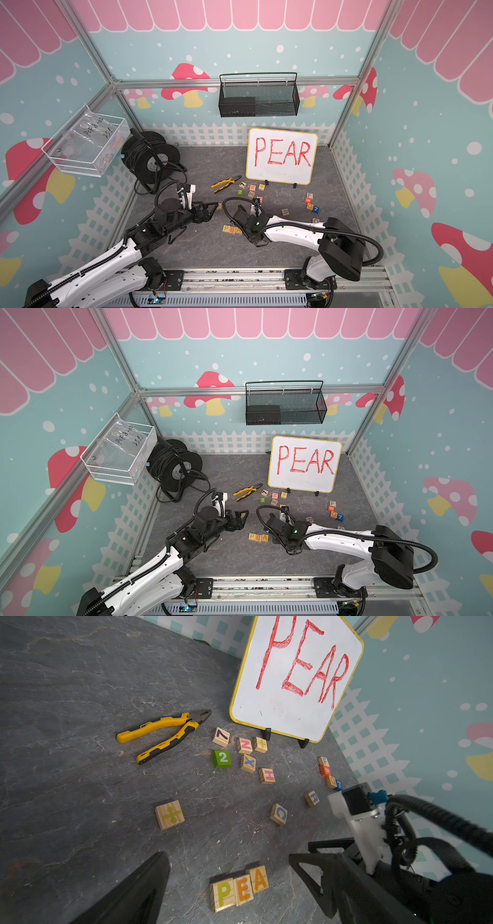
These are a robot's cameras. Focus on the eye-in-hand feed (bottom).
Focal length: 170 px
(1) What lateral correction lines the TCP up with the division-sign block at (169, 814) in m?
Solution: 0.108 to the left
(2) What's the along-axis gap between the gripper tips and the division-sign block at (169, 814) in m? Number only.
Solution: 0.119
